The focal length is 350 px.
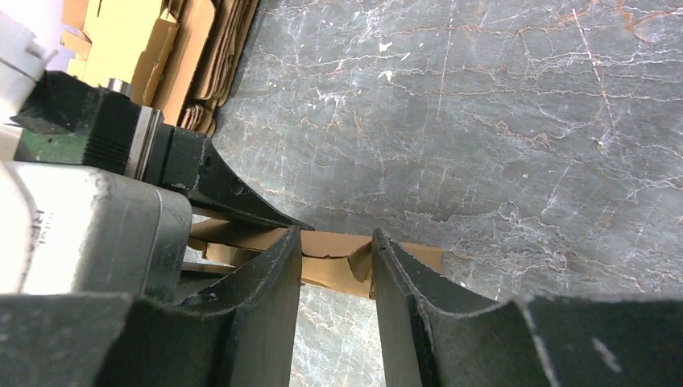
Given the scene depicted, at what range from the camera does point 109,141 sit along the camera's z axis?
0.068 meters

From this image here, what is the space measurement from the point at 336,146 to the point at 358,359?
159 mm

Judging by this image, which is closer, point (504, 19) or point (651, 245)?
point (651, 245)

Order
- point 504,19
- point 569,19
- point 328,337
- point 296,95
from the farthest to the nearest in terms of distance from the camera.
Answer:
point 296,95 → point 328,337 → point 504,19 → point 569,19

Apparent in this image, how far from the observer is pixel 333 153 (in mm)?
281

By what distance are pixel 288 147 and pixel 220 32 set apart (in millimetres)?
147

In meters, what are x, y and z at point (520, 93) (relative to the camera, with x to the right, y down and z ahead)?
(0.107, -0.060, 0.205)

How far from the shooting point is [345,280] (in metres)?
0.159

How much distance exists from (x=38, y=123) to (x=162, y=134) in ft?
0.185

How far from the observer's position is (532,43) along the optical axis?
205mm

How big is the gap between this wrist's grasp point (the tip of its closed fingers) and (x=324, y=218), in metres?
0.127

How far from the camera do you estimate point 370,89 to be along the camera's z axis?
268 mm

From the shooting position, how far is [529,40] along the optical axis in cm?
20.6

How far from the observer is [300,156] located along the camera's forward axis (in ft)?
0.990

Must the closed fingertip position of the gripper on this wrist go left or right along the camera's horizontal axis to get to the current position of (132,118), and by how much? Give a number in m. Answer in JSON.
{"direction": "left", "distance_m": 0.042}

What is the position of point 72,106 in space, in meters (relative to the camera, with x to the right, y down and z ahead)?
(-0.051, -0.017, 0.066)

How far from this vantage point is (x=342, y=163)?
0.274 meters

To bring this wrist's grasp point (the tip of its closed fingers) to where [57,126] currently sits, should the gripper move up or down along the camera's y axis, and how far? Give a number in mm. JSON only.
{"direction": "up", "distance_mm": 29}

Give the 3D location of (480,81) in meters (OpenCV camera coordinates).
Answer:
(0.089, -0.072, 0.220)

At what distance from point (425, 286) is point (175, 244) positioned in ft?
0.189

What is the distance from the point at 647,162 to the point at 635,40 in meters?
0.064

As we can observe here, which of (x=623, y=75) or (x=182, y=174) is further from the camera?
(x=623, y=75)

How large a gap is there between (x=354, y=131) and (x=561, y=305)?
246 mm

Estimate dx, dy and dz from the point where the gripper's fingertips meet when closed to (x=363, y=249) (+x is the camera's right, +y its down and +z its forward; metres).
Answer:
(0.013, 0.009, 0.013)

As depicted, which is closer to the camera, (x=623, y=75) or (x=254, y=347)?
(x=254, y=347)

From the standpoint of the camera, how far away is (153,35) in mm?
365

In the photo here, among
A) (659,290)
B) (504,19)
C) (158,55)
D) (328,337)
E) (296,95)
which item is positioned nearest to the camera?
(659,290)
